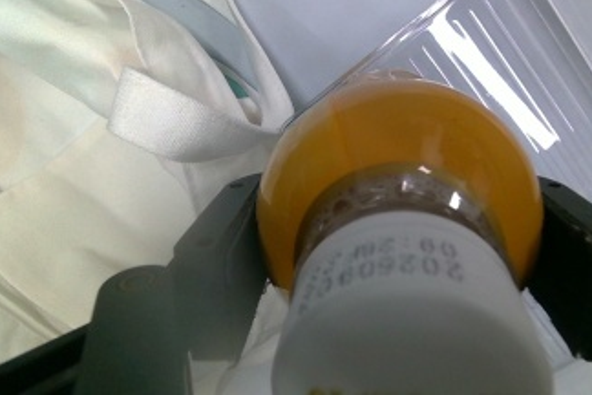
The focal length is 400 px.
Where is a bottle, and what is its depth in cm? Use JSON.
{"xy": [401, 207], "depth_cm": 6.9}
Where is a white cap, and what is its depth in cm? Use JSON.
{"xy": [410, 324], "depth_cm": 5.3}
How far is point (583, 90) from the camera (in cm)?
23.3
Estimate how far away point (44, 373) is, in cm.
6.2
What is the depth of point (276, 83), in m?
0.210
